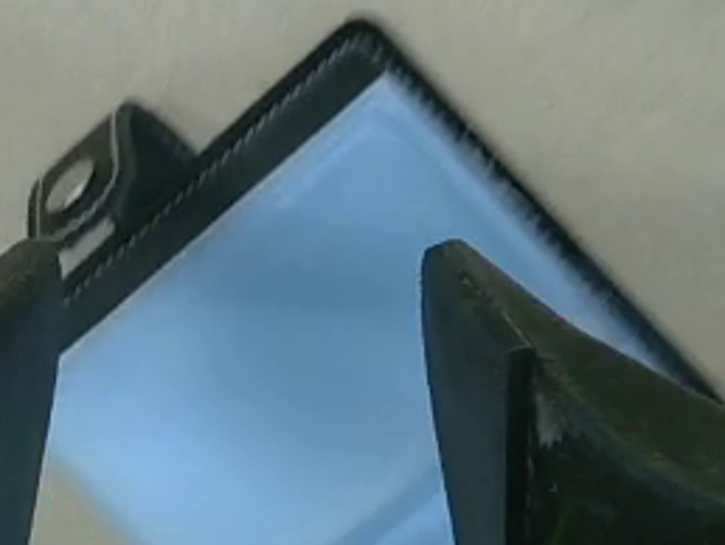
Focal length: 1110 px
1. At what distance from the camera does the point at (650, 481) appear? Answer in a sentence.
The depth is 0.075 m.
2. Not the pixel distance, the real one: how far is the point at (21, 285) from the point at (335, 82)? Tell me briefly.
About 0.086 m apart.
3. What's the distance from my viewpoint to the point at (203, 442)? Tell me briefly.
Around 0.211 m.
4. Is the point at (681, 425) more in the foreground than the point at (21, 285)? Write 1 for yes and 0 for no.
1
